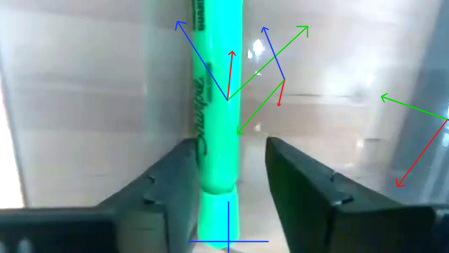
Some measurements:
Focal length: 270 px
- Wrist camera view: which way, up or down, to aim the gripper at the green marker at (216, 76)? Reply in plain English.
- Direction: up.
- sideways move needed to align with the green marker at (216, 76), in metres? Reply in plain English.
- It comes to 0.007 m left.
